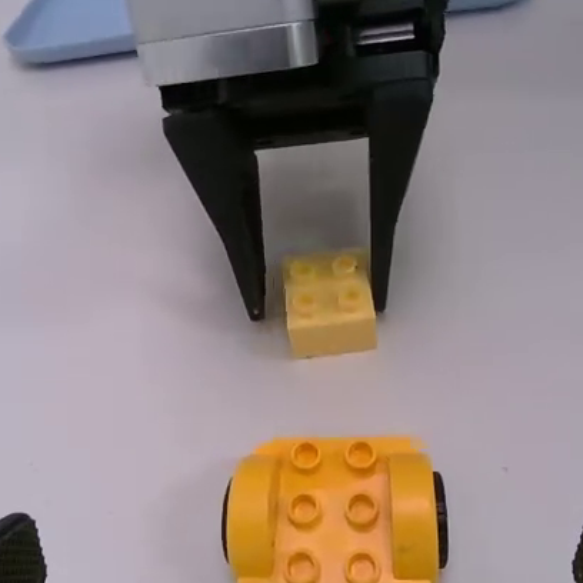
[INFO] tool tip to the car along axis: 1.7 inches
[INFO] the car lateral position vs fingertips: Right by 0.3 inches
